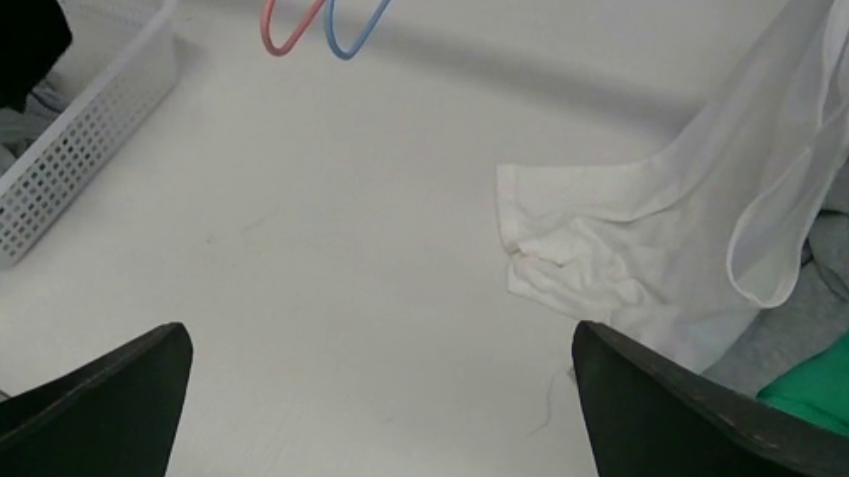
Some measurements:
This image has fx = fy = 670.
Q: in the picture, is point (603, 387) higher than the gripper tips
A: No.
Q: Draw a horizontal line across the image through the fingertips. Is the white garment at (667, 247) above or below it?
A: The white garment at (667, 247) appears above the fingertips in the image.
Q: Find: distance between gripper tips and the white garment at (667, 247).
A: I'd put it at 0.440 m.
